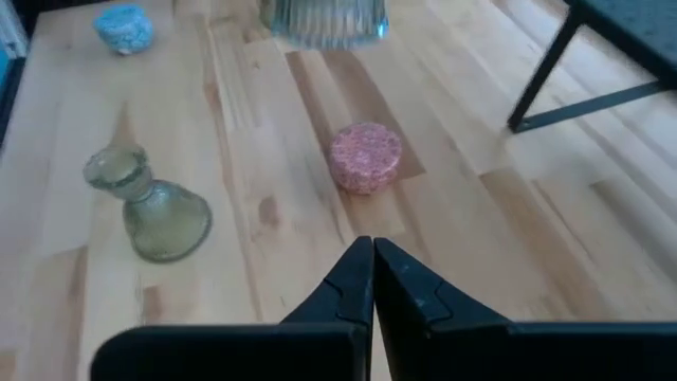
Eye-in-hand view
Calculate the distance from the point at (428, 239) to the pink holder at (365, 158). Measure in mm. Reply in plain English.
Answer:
Around 88 millimeters, point to point.
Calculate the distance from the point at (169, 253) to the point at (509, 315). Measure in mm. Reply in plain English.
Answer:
Around 273 millimeters, point to point.
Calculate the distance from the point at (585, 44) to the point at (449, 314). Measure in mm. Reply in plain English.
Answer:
Around 520 millimeters, point to point.
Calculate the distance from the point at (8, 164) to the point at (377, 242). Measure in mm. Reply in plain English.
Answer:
Around 433 millimeters, point to point.
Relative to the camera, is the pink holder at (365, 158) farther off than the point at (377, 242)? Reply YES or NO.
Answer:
YES
